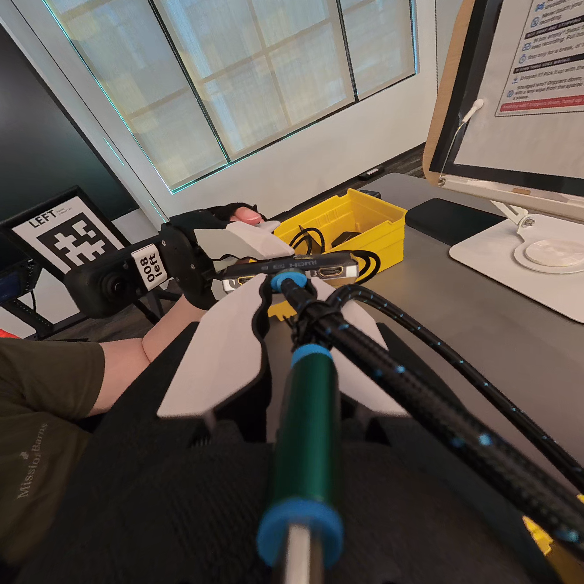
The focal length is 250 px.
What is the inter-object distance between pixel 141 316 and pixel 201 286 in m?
2.552

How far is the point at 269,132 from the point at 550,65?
283.9 centimetres

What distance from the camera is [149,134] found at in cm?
235.8

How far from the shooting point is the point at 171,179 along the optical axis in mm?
2585

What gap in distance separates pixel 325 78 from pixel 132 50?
1741 millimetres

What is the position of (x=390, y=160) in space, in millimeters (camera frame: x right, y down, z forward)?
(1227, -1636, 3047)

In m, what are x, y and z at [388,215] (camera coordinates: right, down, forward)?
(0.179, -0.142, 0.455)

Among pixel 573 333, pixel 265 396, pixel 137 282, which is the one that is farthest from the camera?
pixel 573 333

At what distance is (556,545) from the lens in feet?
0.541

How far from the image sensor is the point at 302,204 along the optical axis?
9.926ft

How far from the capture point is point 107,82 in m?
2.111

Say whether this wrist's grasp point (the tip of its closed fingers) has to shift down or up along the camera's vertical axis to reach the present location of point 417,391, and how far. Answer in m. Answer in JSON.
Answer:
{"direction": "down", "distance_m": 0.029}

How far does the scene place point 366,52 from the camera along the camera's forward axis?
8.135 feet

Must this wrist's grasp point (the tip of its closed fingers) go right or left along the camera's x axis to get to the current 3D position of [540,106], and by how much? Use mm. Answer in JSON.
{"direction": "right", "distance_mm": 252}

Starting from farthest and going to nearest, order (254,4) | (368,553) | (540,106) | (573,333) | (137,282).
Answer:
(254,4) > (573,333) > (540,106) > (137,282) > (368,553)

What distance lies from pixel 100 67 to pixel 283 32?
63.77 inches

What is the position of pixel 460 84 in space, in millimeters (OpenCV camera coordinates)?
(221, -272, 321)

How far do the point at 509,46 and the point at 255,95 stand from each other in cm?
280.0

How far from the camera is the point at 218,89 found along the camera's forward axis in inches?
91.58

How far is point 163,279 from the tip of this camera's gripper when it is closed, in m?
0.172

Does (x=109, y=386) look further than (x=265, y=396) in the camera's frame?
Yes

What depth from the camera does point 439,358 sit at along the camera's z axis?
12.16 inches

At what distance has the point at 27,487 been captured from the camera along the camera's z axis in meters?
0.256

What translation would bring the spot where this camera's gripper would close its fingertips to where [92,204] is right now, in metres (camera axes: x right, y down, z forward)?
(-0.669, -0.288, 0.679)

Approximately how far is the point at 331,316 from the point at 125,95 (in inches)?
122.91

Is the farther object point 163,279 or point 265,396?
point 163,279
